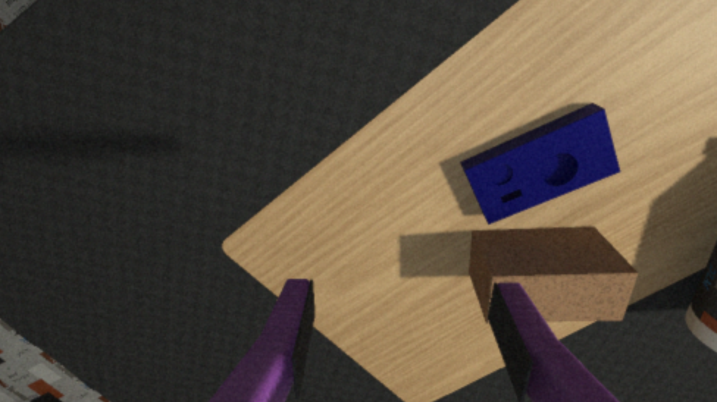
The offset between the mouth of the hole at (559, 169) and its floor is 10 millimeters.
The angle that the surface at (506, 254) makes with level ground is 90 degrees.
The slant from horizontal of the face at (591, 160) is 0 degrees.
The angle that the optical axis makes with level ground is 62 degrees.
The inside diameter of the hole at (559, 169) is 25 millimeters.
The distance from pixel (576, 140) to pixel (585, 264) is 85 millimeters.
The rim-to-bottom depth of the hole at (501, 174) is 3 millimeters.
